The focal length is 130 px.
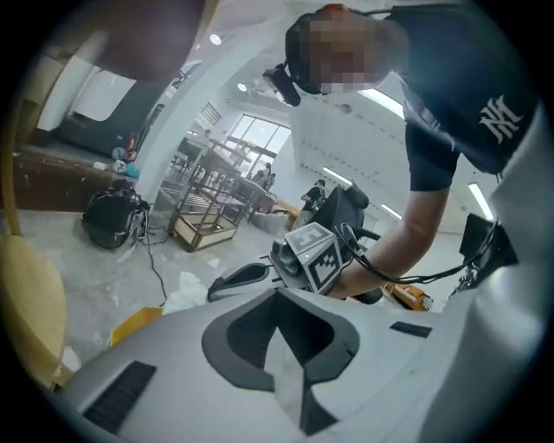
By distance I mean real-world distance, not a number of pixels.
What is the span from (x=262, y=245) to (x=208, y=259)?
103.4 centimetres

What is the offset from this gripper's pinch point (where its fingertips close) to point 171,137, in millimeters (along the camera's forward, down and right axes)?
(628, -716, -819)

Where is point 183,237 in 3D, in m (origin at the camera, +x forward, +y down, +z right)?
(0.874, 0.109, -0.719)

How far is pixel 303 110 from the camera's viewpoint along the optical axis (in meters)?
2.360

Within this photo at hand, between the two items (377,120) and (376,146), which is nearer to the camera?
(377,120)

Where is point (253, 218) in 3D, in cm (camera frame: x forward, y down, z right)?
(295.9, -10.9, -55.7)

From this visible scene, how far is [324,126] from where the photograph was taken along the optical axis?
2574 mm

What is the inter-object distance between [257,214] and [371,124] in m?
2.965

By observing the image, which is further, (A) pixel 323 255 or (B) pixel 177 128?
(B) pixel 177 128

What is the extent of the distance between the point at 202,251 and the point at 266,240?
137.5 cm

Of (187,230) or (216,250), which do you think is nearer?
(187,230)

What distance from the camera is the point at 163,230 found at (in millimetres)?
868

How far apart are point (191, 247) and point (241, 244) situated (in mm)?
701

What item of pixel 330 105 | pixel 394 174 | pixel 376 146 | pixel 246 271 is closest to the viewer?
pixel 246 271

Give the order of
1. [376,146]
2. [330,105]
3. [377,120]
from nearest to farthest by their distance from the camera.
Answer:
[377,120]
[330,105]
[376,146]

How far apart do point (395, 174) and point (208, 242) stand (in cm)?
414.1

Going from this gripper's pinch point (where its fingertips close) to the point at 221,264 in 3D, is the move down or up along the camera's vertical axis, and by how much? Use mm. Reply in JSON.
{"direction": "down", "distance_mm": 272}

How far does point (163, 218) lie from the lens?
101.0 centimetres

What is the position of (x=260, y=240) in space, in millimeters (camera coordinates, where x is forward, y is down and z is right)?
(2100, 273, -283)

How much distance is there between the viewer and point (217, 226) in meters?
1.513

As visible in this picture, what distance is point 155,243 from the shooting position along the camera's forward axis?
70.2 cm

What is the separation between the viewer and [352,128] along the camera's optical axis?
2.161 meters

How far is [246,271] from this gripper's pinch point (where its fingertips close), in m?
0.102

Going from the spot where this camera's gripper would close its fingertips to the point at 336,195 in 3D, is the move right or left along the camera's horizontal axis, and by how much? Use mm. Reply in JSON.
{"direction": "right", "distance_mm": 448}

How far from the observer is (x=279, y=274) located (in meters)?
0.177

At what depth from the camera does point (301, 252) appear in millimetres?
163

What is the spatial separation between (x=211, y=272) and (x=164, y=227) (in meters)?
0.595
